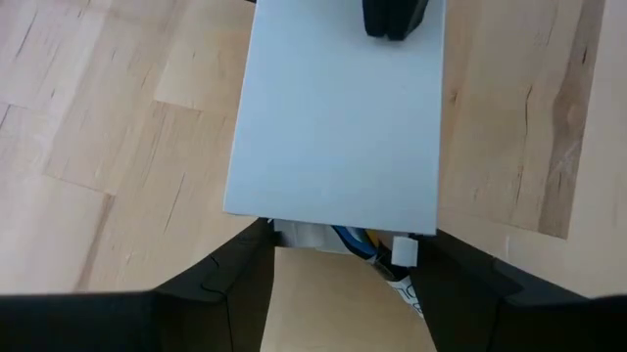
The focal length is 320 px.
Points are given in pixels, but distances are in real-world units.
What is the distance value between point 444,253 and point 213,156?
94mm

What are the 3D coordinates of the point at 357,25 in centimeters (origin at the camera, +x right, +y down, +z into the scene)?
(1.1, -4.1, 8.4)

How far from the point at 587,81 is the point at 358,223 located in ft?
0.346

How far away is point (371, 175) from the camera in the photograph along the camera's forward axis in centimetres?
7.8

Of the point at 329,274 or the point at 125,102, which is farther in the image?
the point at 125,102

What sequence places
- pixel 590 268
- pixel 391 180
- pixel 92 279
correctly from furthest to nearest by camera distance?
pixel 92 279, pixel 590 268, pixel 391 180

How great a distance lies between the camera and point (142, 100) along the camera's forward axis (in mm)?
140

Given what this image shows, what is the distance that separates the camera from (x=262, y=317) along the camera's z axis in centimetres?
8.4

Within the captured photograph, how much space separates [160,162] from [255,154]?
0.072 meters

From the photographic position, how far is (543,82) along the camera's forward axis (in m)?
0.115

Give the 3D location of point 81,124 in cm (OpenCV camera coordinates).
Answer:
(-10.6, -2.5, 14.2)

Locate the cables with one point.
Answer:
(358,242)

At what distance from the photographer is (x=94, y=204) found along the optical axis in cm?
13.4

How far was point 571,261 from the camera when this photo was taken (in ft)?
0.342

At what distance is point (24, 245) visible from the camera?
5.35 inches

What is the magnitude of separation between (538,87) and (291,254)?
0.110m

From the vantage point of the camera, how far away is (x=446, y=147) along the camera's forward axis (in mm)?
117

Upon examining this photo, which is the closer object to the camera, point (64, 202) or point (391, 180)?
point (391, 180)
